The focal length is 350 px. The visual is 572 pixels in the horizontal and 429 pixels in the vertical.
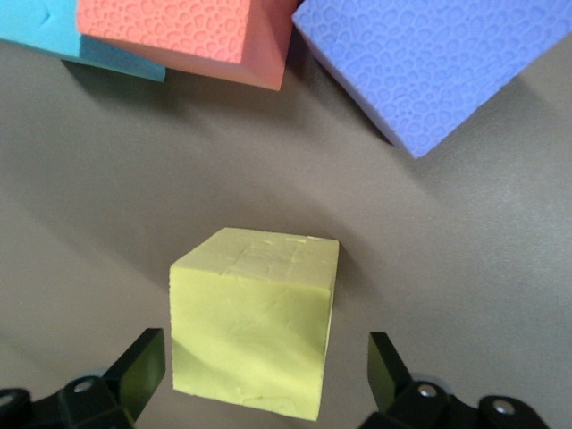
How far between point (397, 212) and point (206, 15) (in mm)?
118

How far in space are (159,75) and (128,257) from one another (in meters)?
0.105

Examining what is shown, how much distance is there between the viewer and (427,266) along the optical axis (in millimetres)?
174

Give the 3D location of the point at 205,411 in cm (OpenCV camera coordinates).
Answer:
(-5.4, 12.4, 22.1)

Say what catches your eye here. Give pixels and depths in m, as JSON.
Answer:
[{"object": "yellow block", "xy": [255, 323], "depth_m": 0.125}, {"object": "orange block", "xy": [183, 37], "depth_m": 0.109}]

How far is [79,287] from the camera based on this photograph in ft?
0.707

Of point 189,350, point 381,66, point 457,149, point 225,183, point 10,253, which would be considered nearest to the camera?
point 381,66

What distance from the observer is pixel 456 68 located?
9.9 centimetres

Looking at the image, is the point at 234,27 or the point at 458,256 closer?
the point at 234,27

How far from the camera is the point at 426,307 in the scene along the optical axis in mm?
179

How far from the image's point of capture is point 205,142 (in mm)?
179

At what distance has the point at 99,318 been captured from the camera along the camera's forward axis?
0.218 meters

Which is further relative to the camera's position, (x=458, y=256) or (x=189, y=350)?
(x=458, y=256)

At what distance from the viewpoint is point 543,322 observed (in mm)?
170

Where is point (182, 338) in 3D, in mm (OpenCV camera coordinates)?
(-41, 46, 132)

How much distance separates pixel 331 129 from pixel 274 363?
10.7 cm

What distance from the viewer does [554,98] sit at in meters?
0.148

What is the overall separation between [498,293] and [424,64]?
0.415 feet
